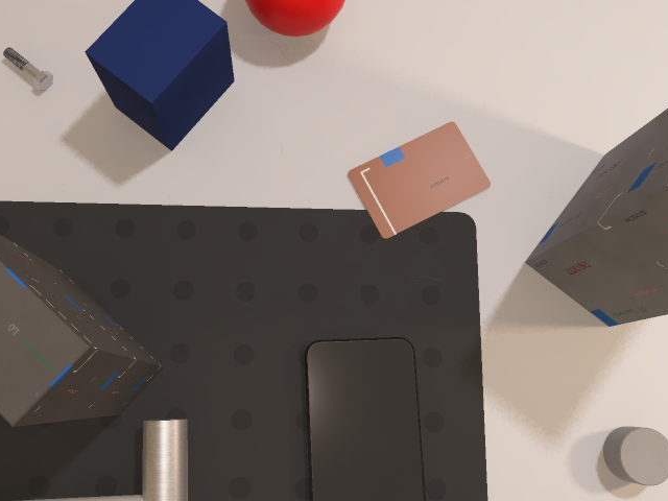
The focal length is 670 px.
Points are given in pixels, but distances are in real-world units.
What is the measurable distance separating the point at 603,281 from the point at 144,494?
29.9cm

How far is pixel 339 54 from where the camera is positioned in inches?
18.97

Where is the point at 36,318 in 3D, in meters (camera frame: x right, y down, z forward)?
(-0.114, 0.026, 0.251)

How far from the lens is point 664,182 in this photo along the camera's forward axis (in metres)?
0.30

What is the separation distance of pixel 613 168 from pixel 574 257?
0.06 m

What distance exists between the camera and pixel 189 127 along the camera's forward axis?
455 mm

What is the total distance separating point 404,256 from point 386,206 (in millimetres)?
36

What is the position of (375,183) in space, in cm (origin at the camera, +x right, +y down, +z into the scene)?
(2.8, -4.6, 46.1)

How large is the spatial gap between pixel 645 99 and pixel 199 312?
13.83 inches

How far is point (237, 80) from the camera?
471mm

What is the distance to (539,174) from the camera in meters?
0.47

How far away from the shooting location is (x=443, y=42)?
491 mm

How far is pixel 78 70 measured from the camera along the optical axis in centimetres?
46.3

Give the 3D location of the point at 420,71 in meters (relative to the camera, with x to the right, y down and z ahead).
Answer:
(0.062, -0.129, 0.484)

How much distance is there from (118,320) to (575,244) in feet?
0.93

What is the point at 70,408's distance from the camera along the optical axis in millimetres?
296

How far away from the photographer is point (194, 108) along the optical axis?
0.44 metres

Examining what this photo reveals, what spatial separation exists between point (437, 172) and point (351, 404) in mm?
168
